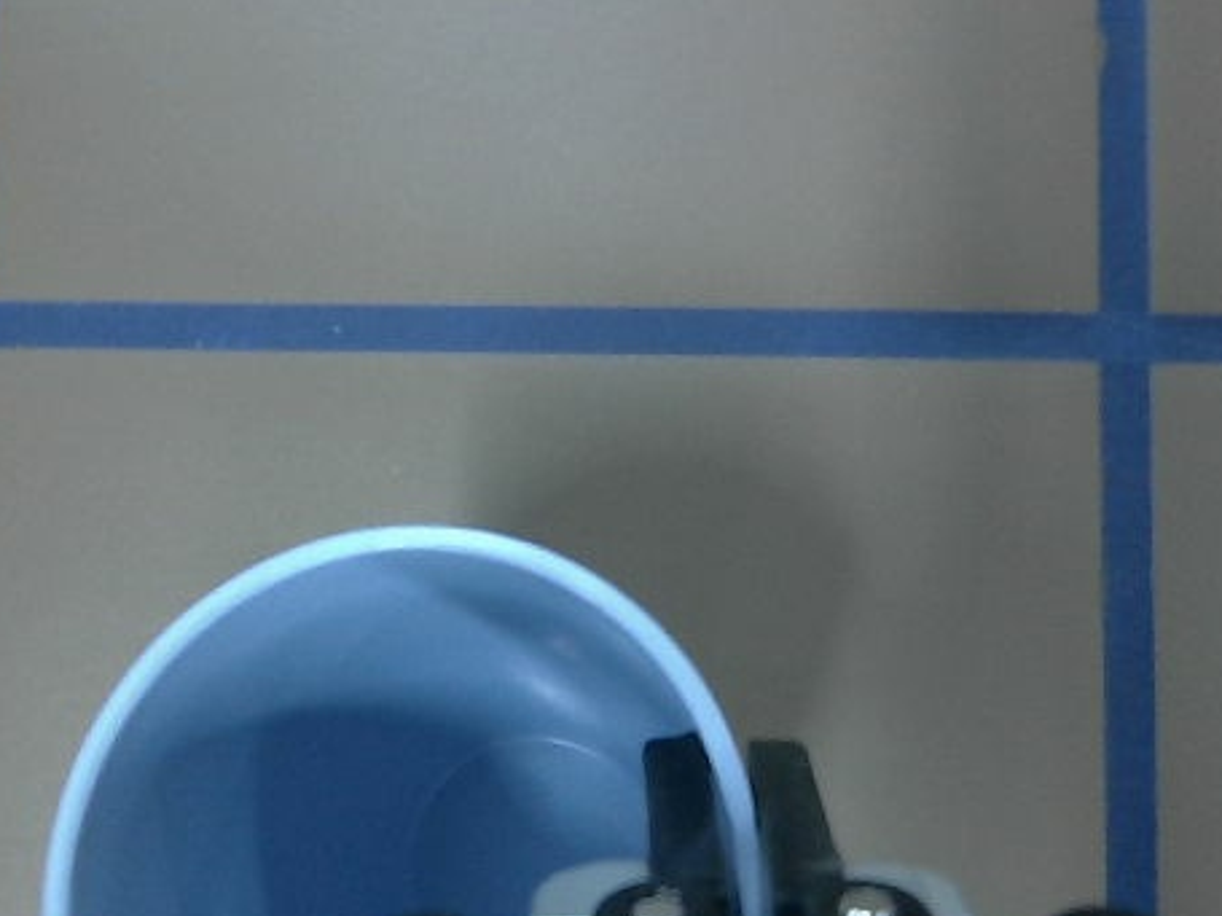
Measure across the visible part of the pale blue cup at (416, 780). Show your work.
Physical size ≈ 7.9 cm
Opposite edges: (49, 838), (728, 732)
Size in the image = √((728 − 49)² + (838 − 732)²) = 687 px
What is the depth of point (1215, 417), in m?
0.247
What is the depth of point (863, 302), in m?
0.252
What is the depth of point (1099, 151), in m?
0.251
